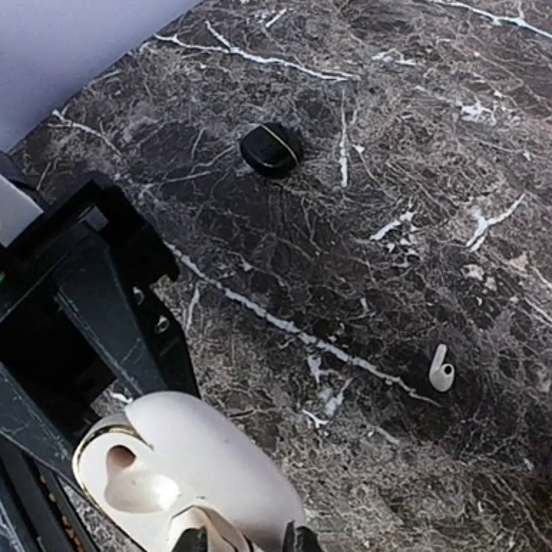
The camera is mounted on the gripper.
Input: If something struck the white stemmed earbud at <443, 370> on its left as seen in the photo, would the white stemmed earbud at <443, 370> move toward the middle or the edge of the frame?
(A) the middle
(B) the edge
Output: B
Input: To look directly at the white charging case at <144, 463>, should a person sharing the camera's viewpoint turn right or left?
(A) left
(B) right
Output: A
